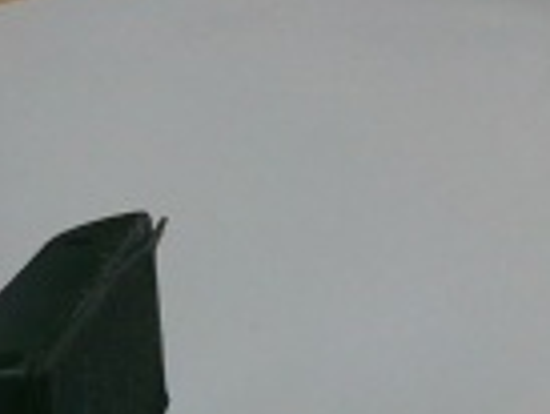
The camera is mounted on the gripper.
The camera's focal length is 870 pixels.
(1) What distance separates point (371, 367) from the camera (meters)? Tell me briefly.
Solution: The range from the camera to point (371, 367) is 0.256 m.
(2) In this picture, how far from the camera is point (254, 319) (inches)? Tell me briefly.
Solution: Point (254, 319) sits 10.6 in from the camera.
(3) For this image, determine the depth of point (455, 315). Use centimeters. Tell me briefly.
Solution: The distance between the lens and point (455, 315) is 27.7 cm.
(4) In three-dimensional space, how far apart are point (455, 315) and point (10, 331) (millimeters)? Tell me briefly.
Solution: Point (455, 315) and point (10, 331) are 214 mm apart.
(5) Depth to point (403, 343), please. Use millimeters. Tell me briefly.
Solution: The camera sees point (403, 343) at a depth of 265 mm.
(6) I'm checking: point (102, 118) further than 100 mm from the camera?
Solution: Yes.
